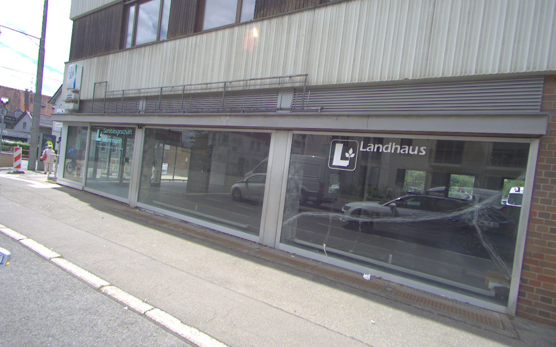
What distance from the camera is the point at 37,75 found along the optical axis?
1922cm

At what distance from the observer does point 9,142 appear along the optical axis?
33785mm

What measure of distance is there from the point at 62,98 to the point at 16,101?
1321 inches

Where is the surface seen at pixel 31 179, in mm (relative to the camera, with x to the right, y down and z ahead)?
(-10569, -90, 12197)

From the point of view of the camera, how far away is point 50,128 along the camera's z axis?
4249cm

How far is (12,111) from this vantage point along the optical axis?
60.4 metres

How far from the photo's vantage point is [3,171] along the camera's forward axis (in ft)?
53.9

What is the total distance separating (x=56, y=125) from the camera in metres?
41.9

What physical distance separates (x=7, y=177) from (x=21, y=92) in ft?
237

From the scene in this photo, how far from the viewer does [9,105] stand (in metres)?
60.6

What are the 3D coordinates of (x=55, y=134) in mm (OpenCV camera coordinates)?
(-32930, -6685, 42051)

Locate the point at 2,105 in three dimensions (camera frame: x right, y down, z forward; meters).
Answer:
(-58.05, -15.30, 59.87)

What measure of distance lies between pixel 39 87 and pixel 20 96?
61.7 meters

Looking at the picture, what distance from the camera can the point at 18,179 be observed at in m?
11.8

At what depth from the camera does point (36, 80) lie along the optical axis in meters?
19.3
